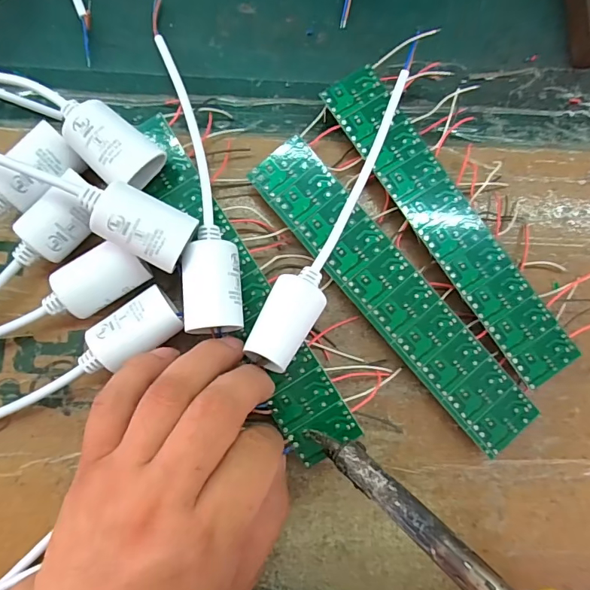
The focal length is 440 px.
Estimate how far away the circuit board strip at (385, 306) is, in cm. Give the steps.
Opposite edges: (269, 154), (515, 436)
Actual size ≈ 21.1 cm
Apparent size = √((515 − 269)² + (436 − 154)²) = 374 px
Distance from the camera = focal length × actual size ÷ apparent size = 440 × 21.1 ÷ 374 = 24.8 cm
